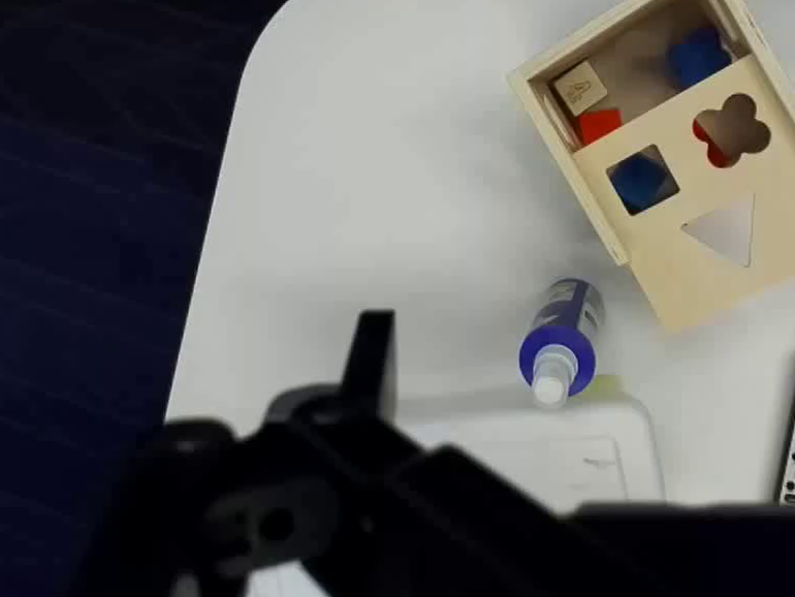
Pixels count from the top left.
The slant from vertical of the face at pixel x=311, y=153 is 90°.
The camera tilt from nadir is 23°.
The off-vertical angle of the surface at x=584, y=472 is 87°.
